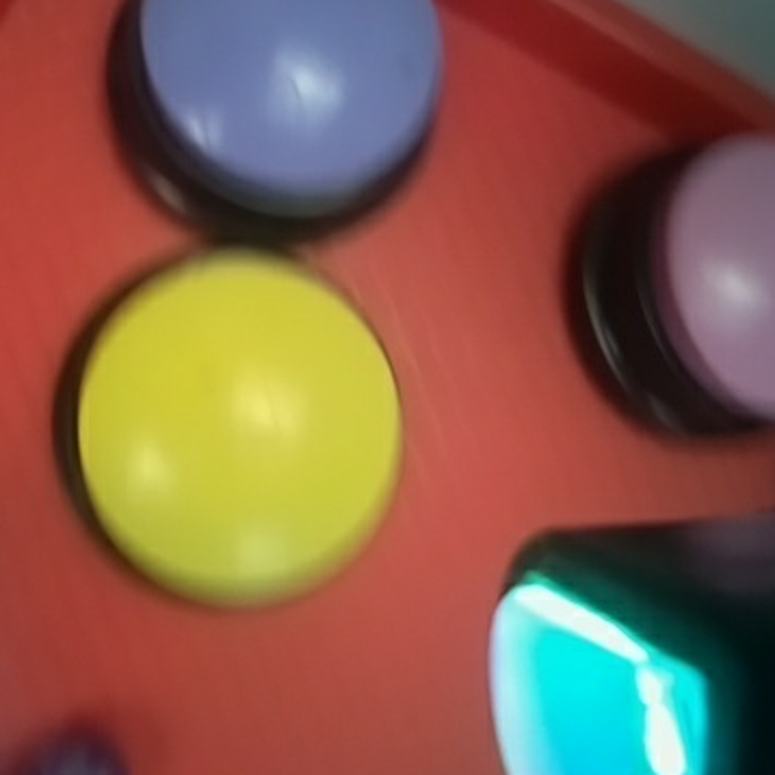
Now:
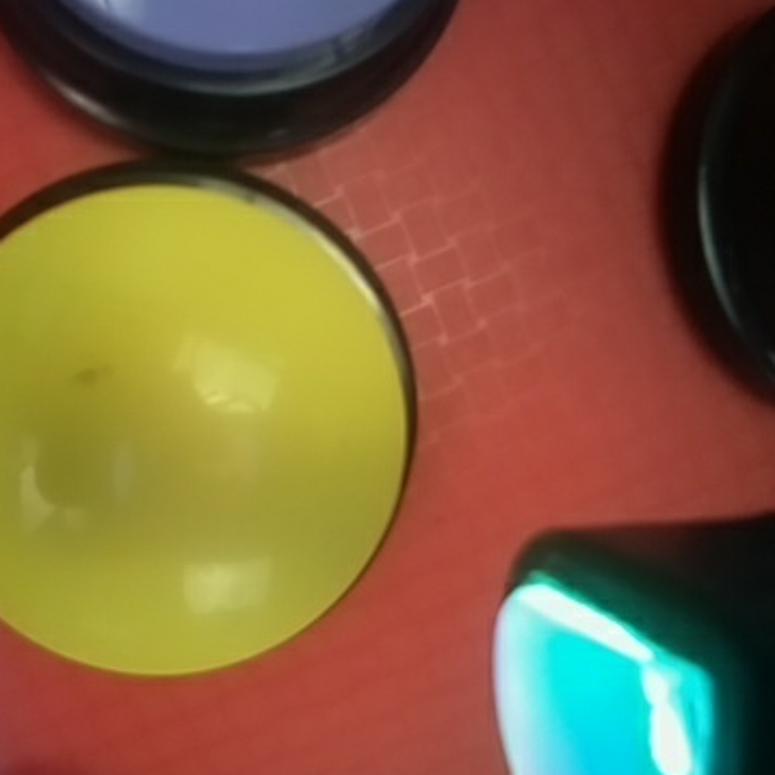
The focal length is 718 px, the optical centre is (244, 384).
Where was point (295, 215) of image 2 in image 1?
[324, 291]
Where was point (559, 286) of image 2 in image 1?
[496, 346]
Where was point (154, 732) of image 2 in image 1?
[204, 670]
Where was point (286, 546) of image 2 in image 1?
[320, 501]
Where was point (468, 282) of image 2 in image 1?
[433, 341]
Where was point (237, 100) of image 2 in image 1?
[286, 216]
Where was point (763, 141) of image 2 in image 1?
[629, 249]
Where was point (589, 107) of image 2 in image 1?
[515, 224]
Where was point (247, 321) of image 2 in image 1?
[298, 355]
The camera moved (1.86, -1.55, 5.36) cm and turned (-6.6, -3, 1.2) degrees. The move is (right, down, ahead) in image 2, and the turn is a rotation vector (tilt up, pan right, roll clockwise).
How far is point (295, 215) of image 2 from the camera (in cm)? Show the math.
Same point in image 1: (324, 291)
Lens distortion: small
Corrected for the turn = (324, 291) rotated by (6.6, 3, -1.2) degrees = (362, 202)
Shift in x = 362 - 295 = 67 px
Pixels from centre = 362 - 244 = 118 px
Depth = (focal length × move right - pixels from centre × move ahead) / shift = (718 × 1.86 - 118 × 5.36) / 67 = (1335.48 - 632.48) / 67 = 703 / 67 = 10.5 cm
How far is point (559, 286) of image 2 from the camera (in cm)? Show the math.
Same point in image 1: (496, 346)
Lens distortion: small
Corrected for the turn = (496, 346) rotated by (6.6, 3, -1.2) degrees = (541, 255)
Shift in y = 255 - 286 = -31 px
Pixels from centre = 255 - 384 = -129 px
Depth = (focal length × move down - pixels from centre × move ahead) / shift = (718 × (-1.55) - (-129) × 5.36) / (-31) = (-1112.9 - (-691.44)) / (-31) = -421.46 / (-31) = 13.6 cm
